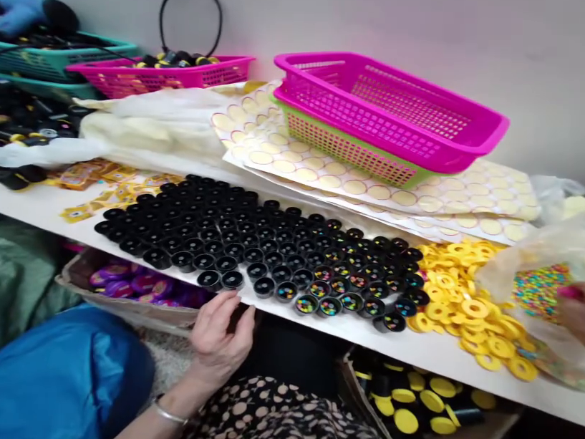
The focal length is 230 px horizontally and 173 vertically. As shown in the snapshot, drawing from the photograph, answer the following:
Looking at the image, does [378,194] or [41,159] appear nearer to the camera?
[378,194]

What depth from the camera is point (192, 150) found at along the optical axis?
45.8 centimetres

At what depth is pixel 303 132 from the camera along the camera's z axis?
41.7cm

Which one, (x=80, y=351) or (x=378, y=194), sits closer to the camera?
(x=378, y=194)

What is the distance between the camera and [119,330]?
0.559m

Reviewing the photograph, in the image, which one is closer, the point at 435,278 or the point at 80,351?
the point at 435,278

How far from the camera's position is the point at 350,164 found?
41.3 centimetres

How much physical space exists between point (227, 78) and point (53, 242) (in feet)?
2.391

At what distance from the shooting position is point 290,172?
1.289ft

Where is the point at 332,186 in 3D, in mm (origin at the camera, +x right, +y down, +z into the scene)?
(68, -74, 391)

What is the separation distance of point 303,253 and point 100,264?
0.468 meters

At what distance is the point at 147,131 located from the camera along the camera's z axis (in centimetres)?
46.2

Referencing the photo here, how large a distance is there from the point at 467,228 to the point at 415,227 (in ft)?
0.290

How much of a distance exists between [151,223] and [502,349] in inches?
22.59

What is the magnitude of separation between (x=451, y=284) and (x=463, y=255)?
65mm

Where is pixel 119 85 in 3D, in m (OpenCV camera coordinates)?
(-0.365, -0.375, 0.497)

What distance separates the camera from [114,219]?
374 mm

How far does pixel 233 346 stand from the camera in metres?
0.270

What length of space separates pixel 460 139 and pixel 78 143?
0.723m

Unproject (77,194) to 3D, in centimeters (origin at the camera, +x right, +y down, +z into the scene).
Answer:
(-41.3, -6.4, 45.2)

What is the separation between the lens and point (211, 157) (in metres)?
0.454
